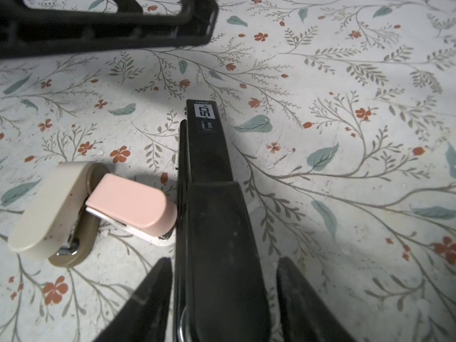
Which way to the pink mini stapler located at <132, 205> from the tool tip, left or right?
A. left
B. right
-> A. left
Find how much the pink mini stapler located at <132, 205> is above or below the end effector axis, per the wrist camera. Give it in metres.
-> 0.002 m up
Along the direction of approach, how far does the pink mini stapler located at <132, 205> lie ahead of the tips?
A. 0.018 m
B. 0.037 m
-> B. 0.037 m
